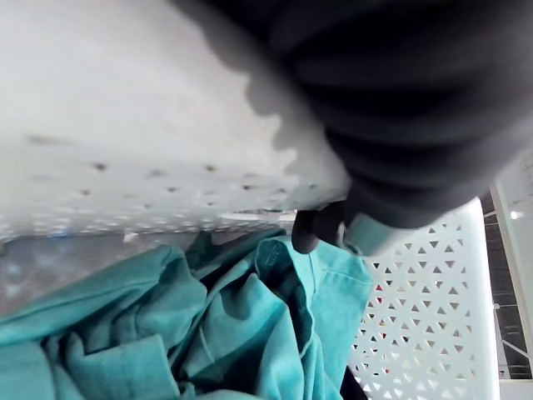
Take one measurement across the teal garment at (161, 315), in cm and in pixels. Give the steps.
True size ~ 20.4 cm
Endpoints: (9, 315), (361, 315)
Apparent size = 361 - 9 = 352 px
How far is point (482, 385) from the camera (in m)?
0.171
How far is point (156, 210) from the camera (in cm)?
7.9
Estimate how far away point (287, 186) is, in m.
0.066
